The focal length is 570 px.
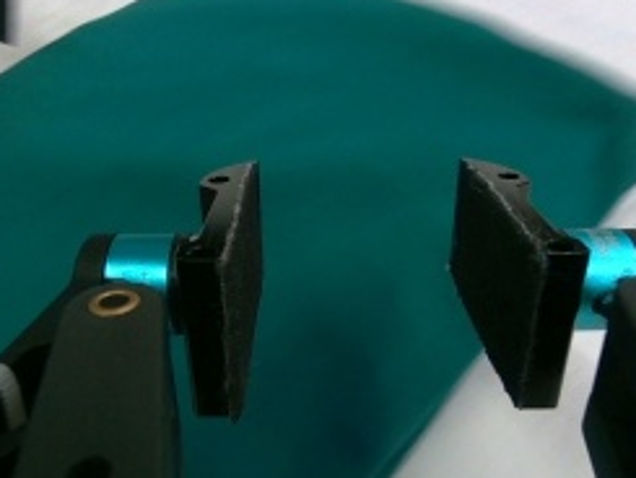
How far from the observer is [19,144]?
0.20 meters

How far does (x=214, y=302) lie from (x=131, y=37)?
17.8 cm

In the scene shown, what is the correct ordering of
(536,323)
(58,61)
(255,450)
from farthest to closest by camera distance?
(58,61)
(255,450)
(536,323)

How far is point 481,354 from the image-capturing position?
0.15 m

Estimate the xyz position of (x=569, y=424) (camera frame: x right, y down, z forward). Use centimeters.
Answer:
(6.2, 4.6, 13.9)

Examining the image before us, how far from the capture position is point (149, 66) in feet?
0.71

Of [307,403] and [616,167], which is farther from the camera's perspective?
[616,167]

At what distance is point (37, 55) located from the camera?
22.1 cm

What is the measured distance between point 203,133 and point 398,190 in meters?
0.07

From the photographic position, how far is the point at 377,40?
0.22 meters

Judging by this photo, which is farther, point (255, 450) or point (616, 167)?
point (616, 167)

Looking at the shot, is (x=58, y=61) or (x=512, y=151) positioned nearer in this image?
(x=512, y=151)

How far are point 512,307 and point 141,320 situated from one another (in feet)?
0.19

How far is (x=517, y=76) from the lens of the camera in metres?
0.20

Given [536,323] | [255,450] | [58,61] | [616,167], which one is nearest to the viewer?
[536,323]

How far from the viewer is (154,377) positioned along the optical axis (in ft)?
0.20

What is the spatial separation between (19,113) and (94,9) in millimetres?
85

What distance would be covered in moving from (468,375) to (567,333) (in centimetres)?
6.6

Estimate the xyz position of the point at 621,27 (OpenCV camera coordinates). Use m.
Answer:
(0.123, -0.086, 0.228)

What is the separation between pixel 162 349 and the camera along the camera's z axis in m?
0.07

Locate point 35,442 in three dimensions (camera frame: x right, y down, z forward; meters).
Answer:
(-0.027, 0.019, 0.052)

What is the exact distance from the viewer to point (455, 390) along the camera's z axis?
0.14 metres

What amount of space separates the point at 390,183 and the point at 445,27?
0.268 feet
